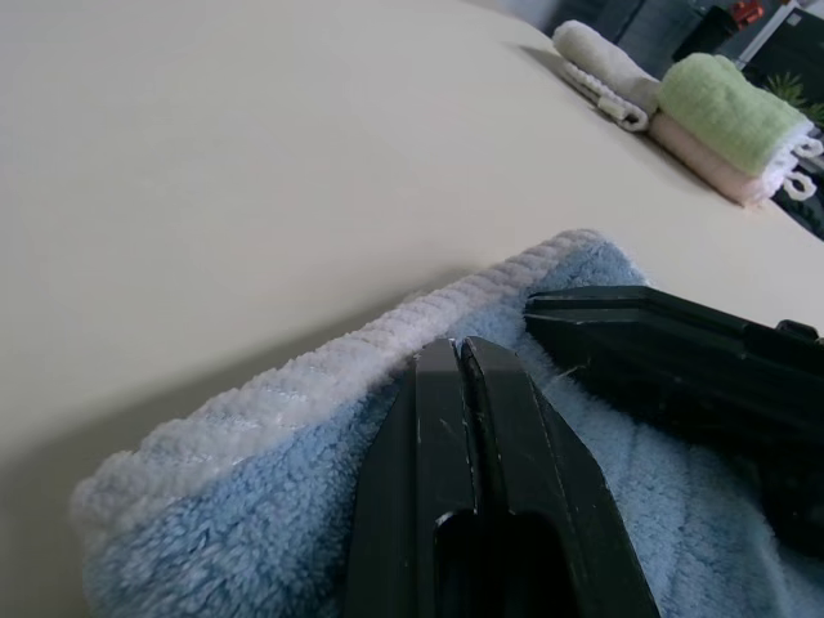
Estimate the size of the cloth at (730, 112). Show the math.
Real size ≈ 12.8 cm
Edges: (671, 69), (789, 156)
Size in pixels = sqrt((789 - 671)^2 + (156 - 69)^2) = 147 px
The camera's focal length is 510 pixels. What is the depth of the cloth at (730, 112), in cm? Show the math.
Distance from the camera = focal length * real size / size in pixels = 510 * 12.8 / 147 = 44.4 cm
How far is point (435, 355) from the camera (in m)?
0.091
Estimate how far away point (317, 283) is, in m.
0.132
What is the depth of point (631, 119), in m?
0.475
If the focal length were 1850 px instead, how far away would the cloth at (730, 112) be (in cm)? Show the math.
Distance from the camera = focal length * real size / size in pixels = 1850 * 12.8 / 147 = 161.1 cm
